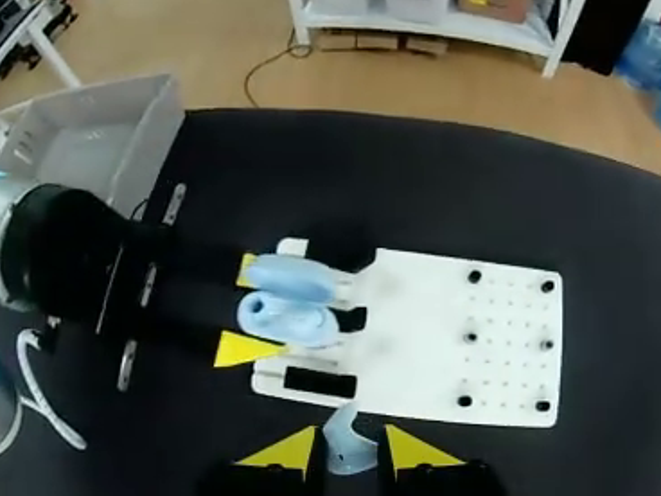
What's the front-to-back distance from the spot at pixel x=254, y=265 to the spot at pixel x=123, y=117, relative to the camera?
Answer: around 0.32 metres
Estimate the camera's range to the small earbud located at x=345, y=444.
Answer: around 0.10 metres
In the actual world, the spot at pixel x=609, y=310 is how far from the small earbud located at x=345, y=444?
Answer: around 0.38 metres
